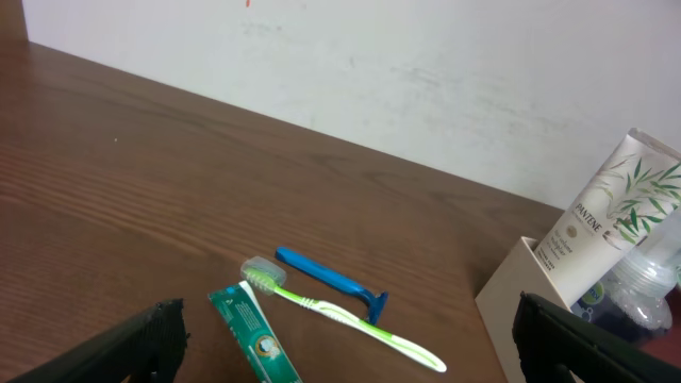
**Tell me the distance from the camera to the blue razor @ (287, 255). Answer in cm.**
32.9 cm.

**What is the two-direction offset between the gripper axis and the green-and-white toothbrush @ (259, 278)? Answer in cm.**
Left by 7.1 cm / down by 12.3 cm.

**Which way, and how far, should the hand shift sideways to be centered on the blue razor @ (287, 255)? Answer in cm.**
Left by 5.2 cm.

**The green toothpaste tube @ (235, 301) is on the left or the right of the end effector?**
Left.

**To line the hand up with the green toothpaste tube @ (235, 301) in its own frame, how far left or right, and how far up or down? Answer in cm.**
Left by 8.4 cm / down by 12.5 cm.

